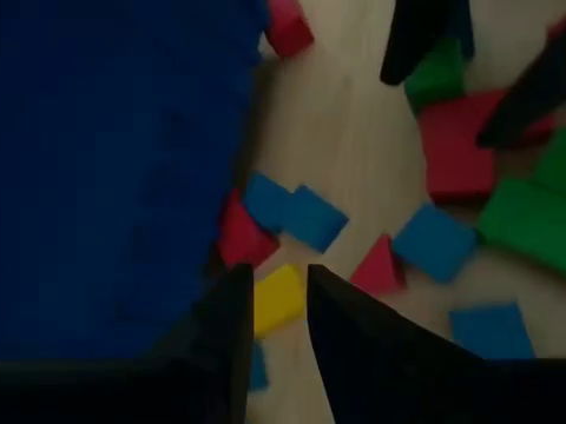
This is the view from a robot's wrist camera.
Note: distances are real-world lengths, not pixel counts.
[request] Kindly provide the distance between pixel column 30, row 24 and pixel column 315, row 216. A rough figure will do. Answer in a sentence.
[reply] Taking depth into account, pixel column 30, row 24 and pixel column 315, row 216 are 18 centimeters apart.
[request] Can you tell if pixel column 323, row 183 is closer to the camera than pixel column 322, row 358? Answer yes or no.
[reply] no
[request] Assess if pixel column 96, row 157 is at a larger distance from the camera than pixel column 406, row 287. Answer yes or no.
[reply] no
[request] what depth is pixel column 315, row 216 at
A rough figure will do. Answer in a sentence.
[reply] Pixel column 315, row 216 appears at a camera distance of 25 centimeters.
[request] From where this photo was taken, how far away is pixel column 30, row 24? A rough figure will do. Answer in a sentence.
[reply] Pixel column 30, row 24 has a depth from the camera of 14 centimeters.
[request] What depth would a depth sensor at the camera report for pixel column 349, row 45? A rough figure will do. Answer in a sentence.
[reply] From where the picture was taken, pixel column 349, row 45 is about 29 centimeters away.
